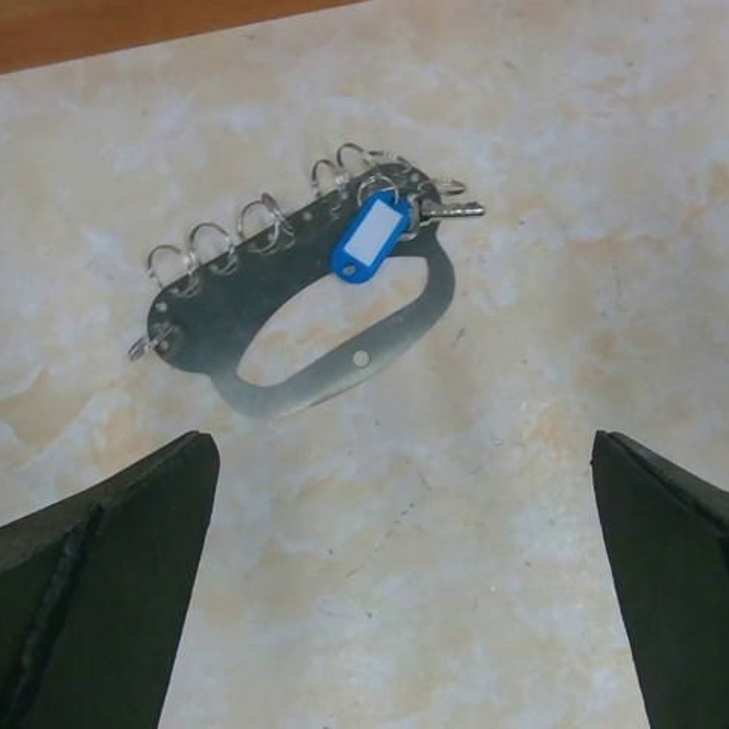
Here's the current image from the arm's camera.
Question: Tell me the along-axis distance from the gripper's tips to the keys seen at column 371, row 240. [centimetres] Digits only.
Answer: 16.1

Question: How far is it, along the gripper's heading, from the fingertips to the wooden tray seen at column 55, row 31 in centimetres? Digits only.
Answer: 21.3

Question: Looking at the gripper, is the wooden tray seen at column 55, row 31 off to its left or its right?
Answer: left

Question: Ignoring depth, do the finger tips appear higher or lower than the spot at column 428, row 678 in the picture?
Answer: higher

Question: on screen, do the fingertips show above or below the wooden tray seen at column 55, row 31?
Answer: below

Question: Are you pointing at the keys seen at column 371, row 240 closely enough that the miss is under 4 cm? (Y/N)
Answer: N

